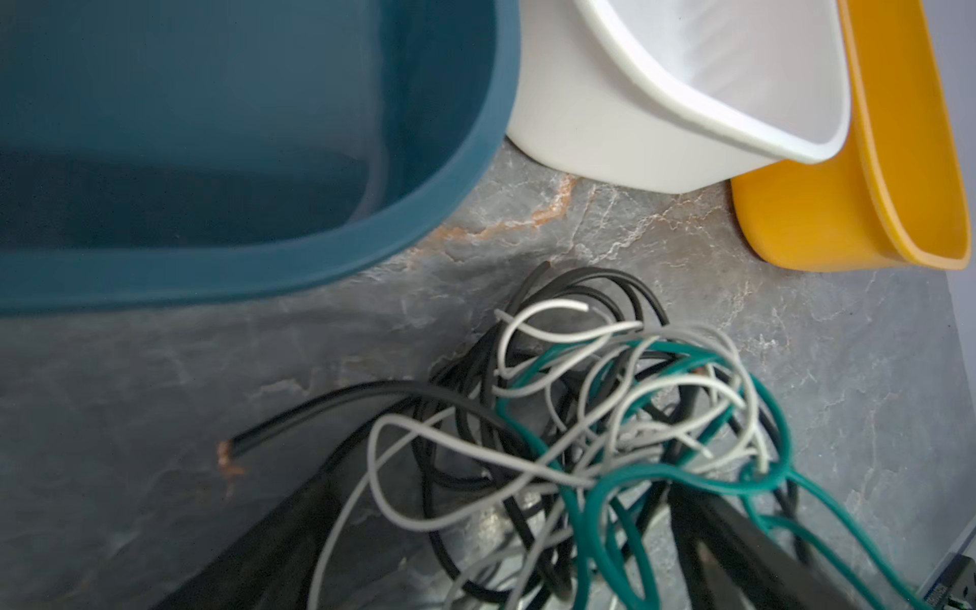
Question: For someone behind the camera facing the same way, is the yellow bin at (x=872, y=208) on their left-hand side?
Answer: No.

Question: Which border of the frame, right or left, lies nearest the teal bin at (x=235, y=147)?
Answer: Left.

Question: Is more or less of the white bin at (x=672, y=94) found on the photo's right half than on its left half?
Answer: More.

